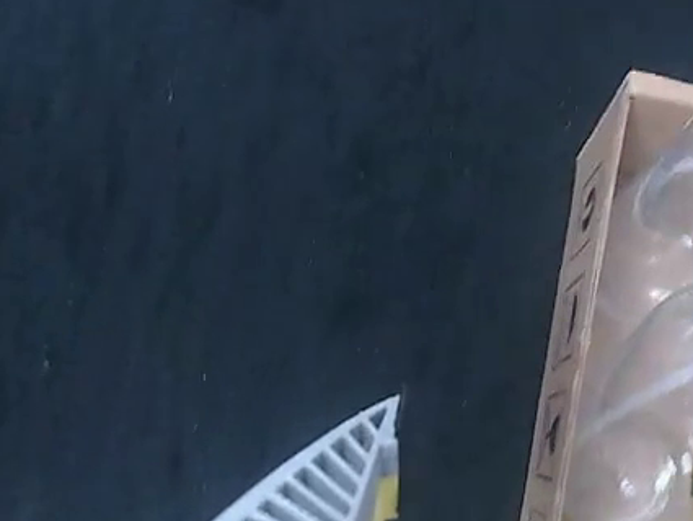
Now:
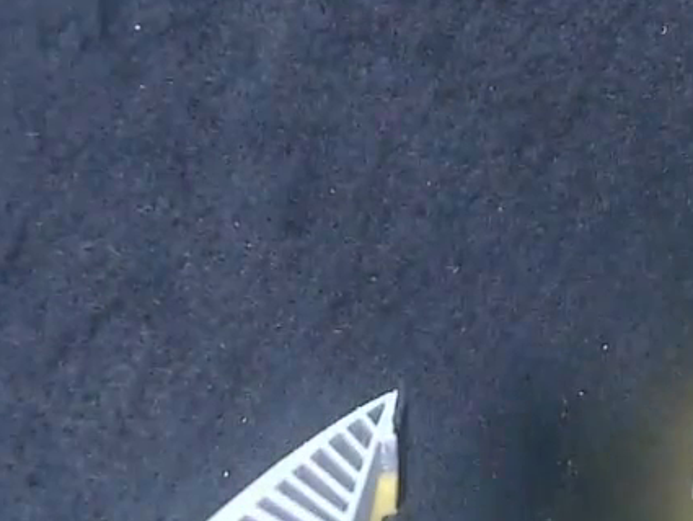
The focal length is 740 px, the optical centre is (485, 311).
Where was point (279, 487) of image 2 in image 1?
on the gripper
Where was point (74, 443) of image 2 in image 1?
out of view
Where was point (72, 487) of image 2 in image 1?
out of view
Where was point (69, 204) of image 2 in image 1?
out of view
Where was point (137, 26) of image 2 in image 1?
out of view
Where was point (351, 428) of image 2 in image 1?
on the gripper
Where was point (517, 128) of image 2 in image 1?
[67, 229]
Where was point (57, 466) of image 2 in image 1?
out of view
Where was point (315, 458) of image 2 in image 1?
on the gripper
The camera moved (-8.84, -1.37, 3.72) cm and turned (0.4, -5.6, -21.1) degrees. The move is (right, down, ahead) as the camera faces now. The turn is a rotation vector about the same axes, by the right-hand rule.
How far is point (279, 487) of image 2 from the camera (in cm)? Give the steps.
Same point in image 1: it moves with the camera, so can't triangulate
Estimated depth: about 10.2 cm
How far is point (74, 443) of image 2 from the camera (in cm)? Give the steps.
Same point in image 1: out of view, so can't triangulate
Estimated depth: about 16.2 cm
